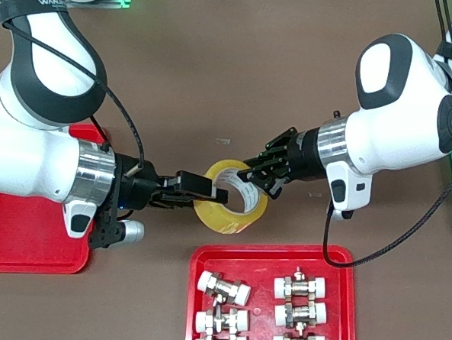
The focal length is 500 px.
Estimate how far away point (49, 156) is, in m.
0.604
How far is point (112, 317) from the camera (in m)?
1.020
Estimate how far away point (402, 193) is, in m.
1.107
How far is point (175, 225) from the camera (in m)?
1.083
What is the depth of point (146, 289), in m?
1.040
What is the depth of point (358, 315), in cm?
101.9
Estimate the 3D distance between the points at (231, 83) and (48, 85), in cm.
68.9
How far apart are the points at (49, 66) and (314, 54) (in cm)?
78.1
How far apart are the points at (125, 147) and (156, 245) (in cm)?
24.5
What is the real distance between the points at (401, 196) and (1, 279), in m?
0.870
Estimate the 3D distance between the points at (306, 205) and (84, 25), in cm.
72.4
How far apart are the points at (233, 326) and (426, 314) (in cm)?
39.6
